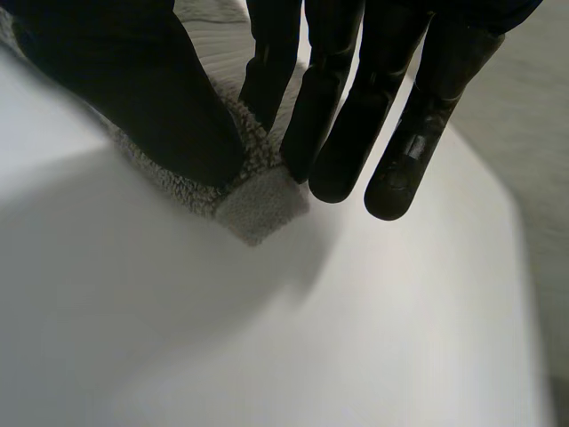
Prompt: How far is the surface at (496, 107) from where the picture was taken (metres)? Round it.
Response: About 0.54 metres

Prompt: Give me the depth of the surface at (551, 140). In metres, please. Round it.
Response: About 0.52 metres

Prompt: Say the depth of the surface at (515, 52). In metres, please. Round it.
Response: About 0.50 metres

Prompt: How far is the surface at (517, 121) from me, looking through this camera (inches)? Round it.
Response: About 21 inches

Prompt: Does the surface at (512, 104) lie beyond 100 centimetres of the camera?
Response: No

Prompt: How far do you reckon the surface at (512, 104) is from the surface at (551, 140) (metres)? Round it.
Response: About 0.08 metres

